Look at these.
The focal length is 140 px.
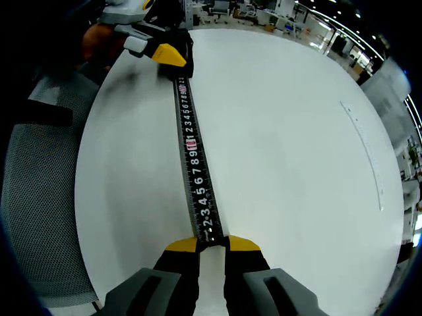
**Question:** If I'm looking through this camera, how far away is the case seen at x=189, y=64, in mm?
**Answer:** 177 mm

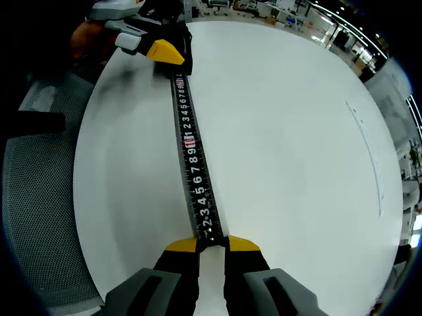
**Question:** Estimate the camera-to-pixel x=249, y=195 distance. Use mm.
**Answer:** 139 mm

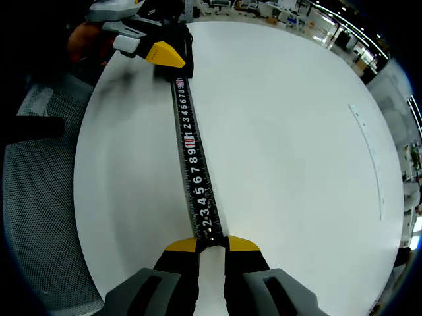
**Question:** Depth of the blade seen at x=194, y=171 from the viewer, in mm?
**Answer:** 123 mm

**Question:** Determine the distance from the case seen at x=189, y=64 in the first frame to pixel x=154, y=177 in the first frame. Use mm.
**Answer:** 180 mm

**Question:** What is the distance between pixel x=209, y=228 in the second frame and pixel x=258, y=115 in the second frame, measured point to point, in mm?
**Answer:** 145 mm

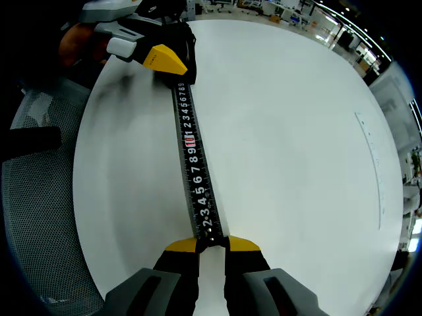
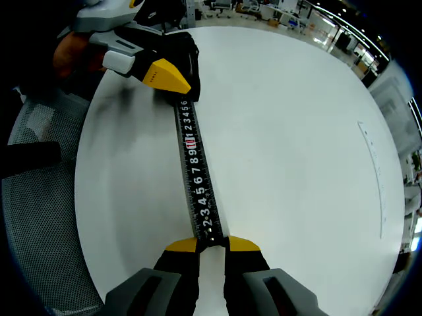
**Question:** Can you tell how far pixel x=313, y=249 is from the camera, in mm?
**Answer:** 121 mm

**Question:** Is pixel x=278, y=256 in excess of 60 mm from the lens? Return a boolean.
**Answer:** true

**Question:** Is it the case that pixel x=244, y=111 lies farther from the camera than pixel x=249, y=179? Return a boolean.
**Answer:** true

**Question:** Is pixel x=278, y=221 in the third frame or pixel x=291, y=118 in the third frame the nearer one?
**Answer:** pixel x=278, y=221 in the third frame

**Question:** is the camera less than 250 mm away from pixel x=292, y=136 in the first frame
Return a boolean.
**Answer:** true

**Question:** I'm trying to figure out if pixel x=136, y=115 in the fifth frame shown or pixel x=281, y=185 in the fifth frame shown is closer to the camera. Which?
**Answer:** pixel x=281, y=185 in the fifth frame shown

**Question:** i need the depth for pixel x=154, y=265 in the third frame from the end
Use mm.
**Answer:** 117 mm

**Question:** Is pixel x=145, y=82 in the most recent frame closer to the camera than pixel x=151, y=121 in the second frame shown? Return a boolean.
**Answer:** true

